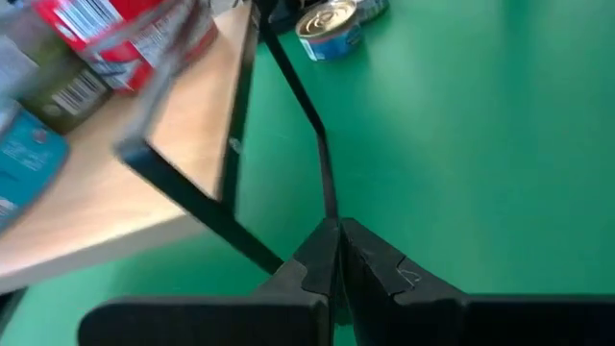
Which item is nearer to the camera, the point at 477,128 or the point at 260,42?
the point at 477,128

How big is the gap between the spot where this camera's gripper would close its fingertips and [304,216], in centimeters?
16.5

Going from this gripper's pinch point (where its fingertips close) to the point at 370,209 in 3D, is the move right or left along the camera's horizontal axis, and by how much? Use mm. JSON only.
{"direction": "right", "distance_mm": 39}

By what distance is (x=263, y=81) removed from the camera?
459 millimetres

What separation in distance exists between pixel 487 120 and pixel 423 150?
58mm

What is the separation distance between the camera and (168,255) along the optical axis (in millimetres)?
310

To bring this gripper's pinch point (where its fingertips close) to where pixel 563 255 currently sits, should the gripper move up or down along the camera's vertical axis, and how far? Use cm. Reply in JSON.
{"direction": "down", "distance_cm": 2.7}

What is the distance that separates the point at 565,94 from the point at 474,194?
4.62 inches

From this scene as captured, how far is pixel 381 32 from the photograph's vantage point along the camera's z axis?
0.414 metres

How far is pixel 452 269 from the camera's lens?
0.199 meters

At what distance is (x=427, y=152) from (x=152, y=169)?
0.229m

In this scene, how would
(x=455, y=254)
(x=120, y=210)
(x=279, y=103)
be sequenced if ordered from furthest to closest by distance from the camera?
1. (x=279, y=103)
2. (x=455, y=254)
3. (x=120, y=210)

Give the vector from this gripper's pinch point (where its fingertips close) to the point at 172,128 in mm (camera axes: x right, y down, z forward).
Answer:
(-77, -42, 41)

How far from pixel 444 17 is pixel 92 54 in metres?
0.376

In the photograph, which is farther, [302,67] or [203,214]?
[302,67]

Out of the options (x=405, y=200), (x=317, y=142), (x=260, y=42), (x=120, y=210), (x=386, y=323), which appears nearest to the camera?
(x=386, y=323)

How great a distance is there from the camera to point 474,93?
0.285 metres

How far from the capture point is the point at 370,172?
0.275m

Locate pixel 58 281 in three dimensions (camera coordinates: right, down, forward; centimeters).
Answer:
(-29.3, 12.2, 35.7)

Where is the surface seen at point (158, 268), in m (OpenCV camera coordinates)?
(-0.150, 0.091, 0.305)

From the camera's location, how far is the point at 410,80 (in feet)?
1.086

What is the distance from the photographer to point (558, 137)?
0.225 m

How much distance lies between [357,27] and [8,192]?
0.386 m

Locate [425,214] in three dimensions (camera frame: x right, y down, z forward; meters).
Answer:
(0.085, 0.029, 0.230)

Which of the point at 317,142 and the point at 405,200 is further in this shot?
the point at 317,142

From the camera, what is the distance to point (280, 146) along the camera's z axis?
0.347 meters

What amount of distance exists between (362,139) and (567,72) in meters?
0.179
